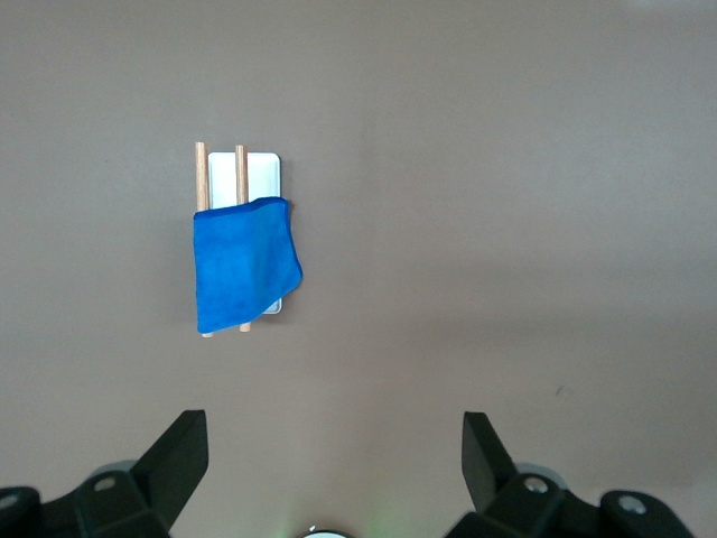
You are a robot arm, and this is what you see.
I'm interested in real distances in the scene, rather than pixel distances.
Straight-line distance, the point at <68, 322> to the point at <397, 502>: 23.8 in.
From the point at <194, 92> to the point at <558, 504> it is 27.2 in.
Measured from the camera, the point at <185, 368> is 27.2 in away.
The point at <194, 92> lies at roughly 25.0 in from the camera.
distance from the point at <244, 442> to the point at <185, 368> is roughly 6.1 in
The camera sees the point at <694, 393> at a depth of 27.4 in.
